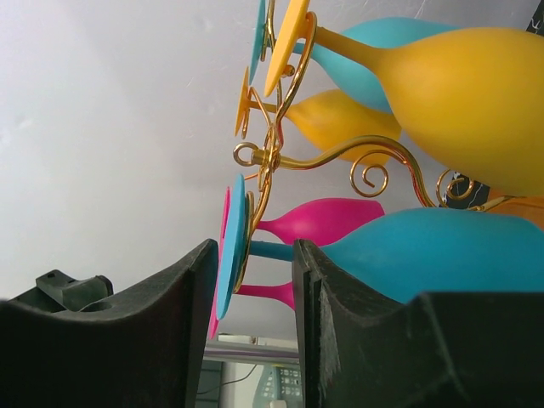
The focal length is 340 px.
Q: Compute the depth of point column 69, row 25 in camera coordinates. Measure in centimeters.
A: 44.2 centimeters
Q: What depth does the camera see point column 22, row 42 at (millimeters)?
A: 451 millimeters
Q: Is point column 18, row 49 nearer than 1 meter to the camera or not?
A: yes
